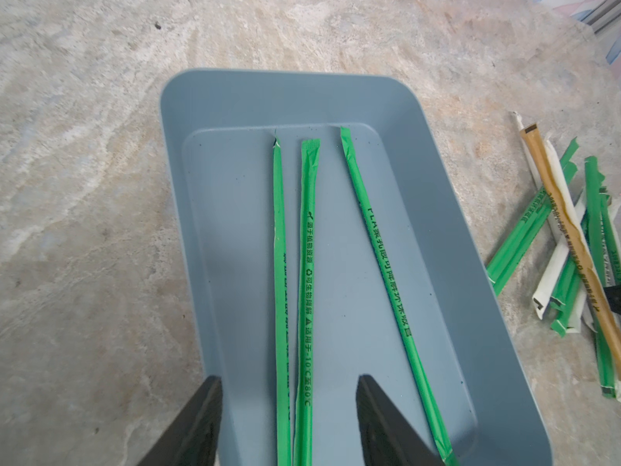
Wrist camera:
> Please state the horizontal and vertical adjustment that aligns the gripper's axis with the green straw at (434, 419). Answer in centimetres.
9.4 cm right and 9.0 cm down.
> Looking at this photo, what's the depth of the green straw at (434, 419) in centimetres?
Approximately 17.1 cm.
